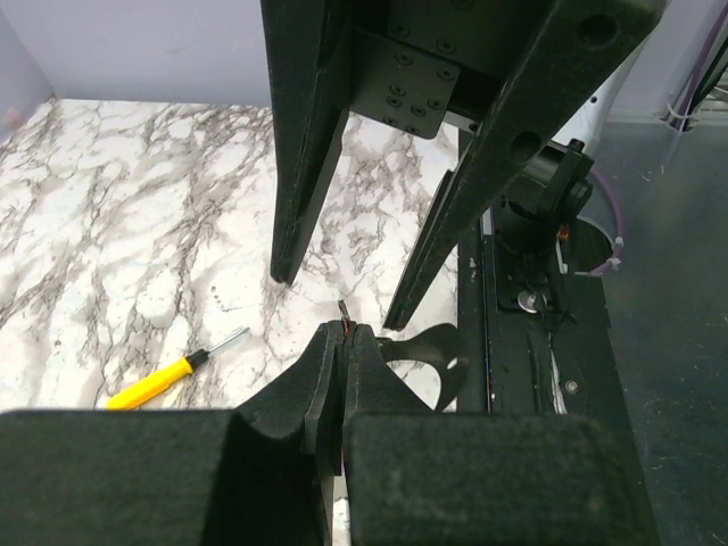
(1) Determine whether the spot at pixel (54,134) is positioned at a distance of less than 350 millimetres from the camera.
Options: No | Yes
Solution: No
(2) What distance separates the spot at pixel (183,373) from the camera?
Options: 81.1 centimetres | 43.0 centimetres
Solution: 43.0 centimetres
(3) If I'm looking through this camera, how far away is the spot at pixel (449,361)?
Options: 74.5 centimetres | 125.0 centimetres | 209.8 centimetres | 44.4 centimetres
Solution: 44.4 centimetres
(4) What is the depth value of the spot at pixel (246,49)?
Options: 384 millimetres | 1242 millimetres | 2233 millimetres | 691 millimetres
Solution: 691 millimetres
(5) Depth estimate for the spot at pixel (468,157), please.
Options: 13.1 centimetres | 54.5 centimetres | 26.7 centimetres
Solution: 13.1 centimetres
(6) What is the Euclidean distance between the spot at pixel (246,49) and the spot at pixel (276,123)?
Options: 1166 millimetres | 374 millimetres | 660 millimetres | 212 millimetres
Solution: 660 millimetres
